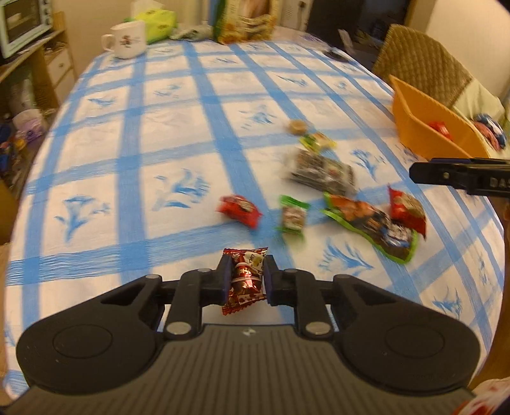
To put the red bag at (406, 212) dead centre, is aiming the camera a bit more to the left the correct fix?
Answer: no
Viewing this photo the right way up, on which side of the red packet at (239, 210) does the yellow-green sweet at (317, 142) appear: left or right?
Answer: right
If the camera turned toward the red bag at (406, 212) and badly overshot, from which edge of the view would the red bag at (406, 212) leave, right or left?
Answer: left
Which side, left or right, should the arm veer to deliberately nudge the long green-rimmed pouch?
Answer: right
